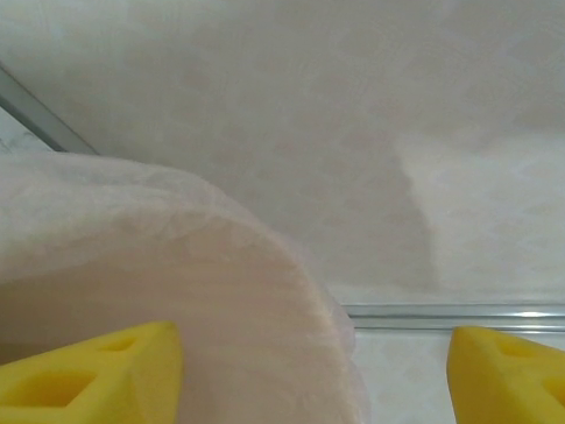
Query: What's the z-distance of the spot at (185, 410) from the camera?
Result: Around 27.1cm.
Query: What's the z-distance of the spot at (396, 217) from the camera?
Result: Around 47.7cm.
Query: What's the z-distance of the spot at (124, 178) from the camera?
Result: Around 11.9cm.
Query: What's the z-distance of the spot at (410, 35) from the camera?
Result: Around 29.0cm.
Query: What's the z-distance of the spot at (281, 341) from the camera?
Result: Around 22.9cm.
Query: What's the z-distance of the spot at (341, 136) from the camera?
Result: Around 38.9cm.
